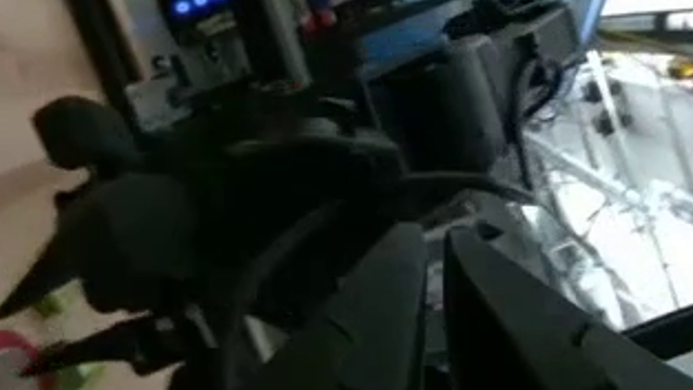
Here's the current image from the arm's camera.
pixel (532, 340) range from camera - 2.8in
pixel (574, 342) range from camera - 2.8in
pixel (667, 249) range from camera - 163.5in
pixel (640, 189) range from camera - 164.1in
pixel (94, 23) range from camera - 27.5in
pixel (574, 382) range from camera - 2.5in
